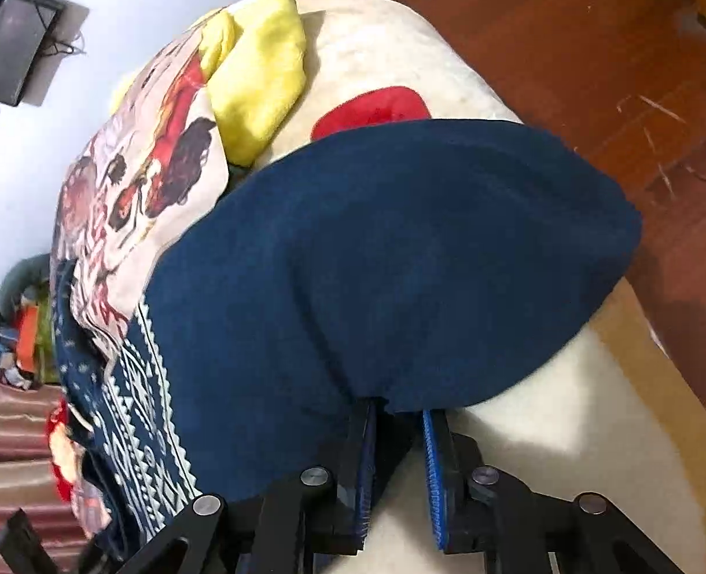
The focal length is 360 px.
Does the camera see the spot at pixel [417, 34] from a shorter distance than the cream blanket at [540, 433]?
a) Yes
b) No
b
